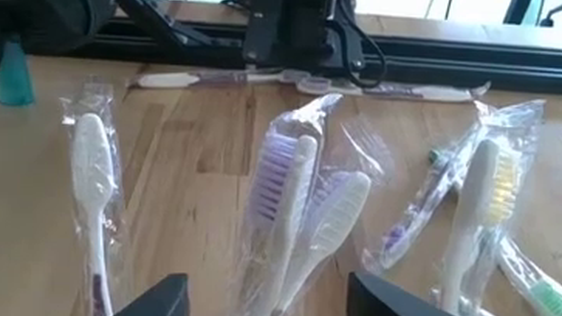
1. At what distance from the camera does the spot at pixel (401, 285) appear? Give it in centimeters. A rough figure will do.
33 cm
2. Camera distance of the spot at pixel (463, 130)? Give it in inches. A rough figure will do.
19 in
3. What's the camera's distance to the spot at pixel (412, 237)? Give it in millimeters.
362 mm
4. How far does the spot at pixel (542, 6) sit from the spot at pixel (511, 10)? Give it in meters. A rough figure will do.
0.35 m
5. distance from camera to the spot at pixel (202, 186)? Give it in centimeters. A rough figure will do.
39 cm
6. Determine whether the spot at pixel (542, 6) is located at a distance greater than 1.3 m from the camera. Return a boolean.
true
